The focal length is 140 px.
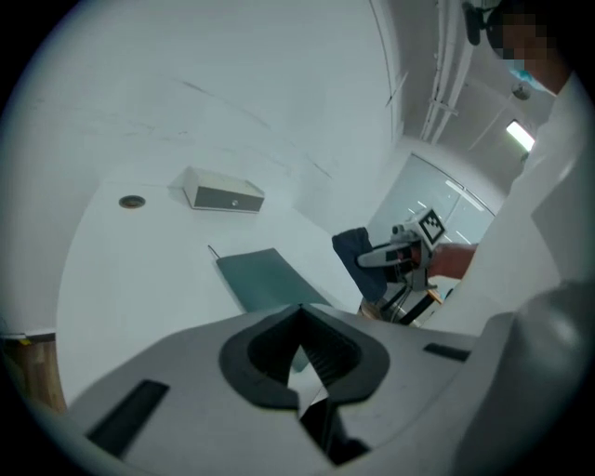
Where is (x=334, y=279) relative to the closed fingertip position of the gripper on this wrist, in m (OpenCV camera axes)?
(0.097, 0.065, 0.259)

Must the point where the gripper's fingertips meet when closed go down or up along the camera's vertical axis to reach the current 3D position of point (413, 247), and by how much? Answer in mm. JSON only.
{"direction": "up", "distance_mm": 32}

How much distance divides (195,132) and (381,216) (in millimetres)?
2417

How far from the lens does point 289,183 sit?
682 millimetres

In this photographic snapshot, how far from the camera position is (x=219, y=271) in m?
0.21

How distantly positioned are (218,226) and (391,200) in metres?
2.41

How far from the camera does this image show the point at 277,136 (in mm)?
471

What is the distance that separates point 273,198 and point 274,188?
54 mm

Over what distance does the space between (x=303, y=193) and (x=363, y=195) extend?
3.761 ft

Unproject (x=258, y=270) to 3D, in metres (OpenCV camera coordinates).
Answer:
(-0.068, 0.062, 0.247)

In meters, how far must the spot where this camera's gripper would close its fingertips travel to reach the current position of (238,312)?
0.11

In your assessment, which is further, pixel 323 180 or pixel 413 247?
pixel 323 180

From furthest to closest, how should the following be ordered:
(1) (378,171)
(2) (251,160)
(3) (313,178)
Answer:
(1) (378,171)
(3) (313,178)
(2) (251,160)

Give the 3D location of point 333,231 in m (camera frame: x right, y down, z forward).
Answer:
(0.421, -0.049, 1.555)

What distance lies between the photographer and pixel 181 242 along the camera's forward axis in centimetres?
20.3

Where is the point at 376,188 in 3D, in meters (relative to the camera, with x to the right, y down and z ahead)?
(1.274, -0.759, 1.971)

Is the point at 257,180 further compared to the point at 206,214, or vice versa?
the point at 257,180

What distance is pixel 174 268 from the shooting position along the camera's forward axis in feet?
0.52

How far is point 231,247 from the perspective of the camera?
10.56 inches

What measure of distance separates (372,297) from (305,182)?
682 mm

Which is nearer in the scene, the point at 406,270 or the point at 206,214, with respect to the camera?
the point at 406,270

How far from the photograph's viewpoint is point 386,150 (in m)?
1.39

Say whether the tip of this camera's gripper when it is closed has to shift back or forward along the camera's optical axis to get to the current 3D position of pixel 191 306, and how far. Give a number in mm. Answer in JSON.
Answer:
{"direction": "forward", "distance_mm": 25}

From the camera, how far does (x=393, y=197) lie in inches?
74.96

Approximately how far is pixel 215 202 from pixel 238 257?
0.20m

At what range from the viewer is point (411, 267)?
0.23 m

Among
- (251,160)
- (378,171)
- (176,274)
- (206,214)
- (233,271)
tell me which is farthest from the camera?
(378,171)
